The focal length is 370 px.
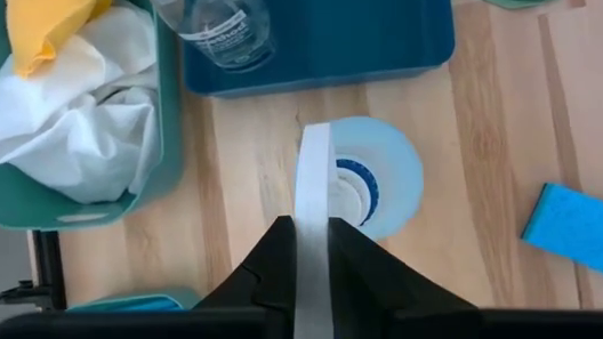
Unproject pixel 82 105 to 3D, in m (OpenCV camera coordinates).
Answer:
(-0.218, -0.064, 0.354)

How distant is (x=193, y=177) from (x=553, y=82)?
396 mm

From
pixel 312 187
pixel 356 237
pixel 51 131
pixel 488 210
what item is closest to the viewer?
pixel 356 237

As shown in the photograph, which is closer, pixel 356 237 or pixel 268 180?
pixel 356 237

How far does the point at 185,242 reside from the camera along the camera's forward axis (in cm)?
42.9

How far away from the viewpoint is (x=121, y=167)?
0.38 m

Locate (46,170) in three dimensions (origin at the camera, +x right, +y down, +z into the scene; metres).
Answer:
(-0.268, 0.001, 0.370)

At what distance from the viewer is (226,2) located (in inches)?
11.23

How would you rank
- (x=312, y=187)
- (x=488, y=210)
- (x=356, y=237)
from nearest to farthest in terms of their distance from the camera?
(x=356, y=237) < (x=312, y=187) < (x=488, y=210)

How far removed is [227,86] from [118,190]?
0.17 metres

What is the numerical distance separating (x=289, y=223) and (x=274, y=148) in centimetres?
32.4

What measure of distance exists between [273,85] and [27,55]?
24.2cm

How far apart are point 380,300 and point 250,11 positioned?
0.30 m

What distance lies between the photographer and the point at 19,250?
1.39 metres

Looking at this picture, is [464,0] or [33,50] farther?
[464,0]

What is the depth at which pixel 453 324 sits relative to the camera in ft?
0.13

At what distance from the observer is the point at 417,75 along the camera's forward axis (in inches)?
15.64

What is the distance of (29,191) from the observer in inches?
14.67

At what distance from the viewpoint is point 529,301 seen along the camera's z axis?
0.39 m

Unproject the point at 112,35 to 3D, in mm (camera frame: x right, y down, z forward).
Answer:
(-206, -145, 389)

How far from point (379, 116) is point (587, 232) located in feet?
0.74

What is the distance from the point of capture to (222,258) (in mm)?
424

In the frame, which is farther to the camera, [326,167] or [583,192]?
[583,192]
